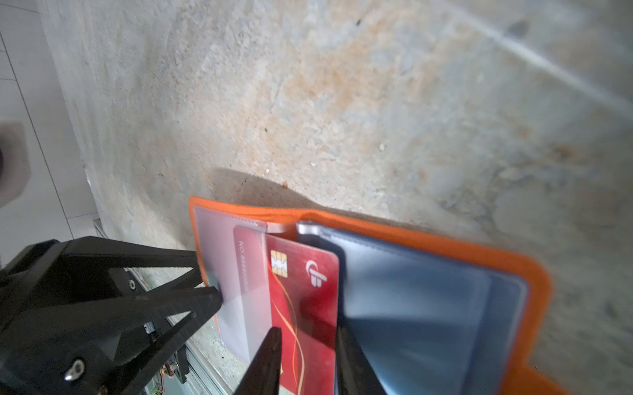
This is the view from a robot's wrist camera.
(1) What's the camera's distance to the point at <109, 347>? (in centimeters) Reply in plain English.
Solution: Seen from the camera, the point at <109, 347> lies at a depth of 11.7 cm.
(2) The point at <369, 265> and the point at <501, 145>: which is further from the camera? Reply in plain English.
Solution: Depth comparison of the point at <369, 265> and the point at <501, 145>: the farther is the point at <369, 265>.
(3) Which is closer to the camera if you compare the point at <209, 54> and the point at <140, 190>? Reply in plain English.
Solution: In this photo, of the point at <209, 54> and the point at <140, 190>, the one closer to the camera is the point at <209, 54>.
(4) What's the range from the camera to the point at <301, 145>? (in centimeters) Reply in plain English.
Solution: The distance between the lens and the point at <301, 145> is 9.1 cm.
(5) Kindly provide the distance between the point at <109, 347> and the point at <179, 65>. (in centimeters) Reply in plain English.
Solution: From the point at <109, 347> to the point at <179, 65> it is 15.3 cm.
